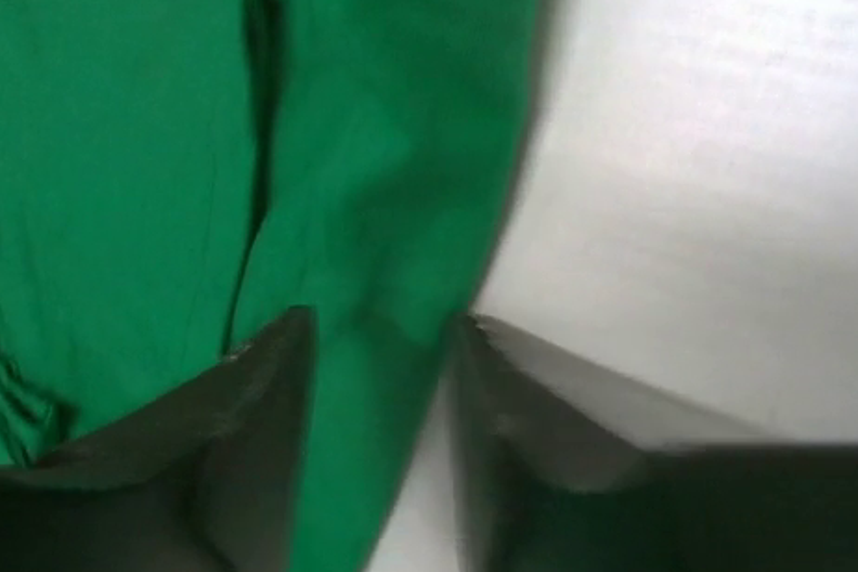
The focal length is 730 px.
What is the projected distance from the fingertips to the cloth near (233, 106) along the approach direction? approx. 55 millimeters
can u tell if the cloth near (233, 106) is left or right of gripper left
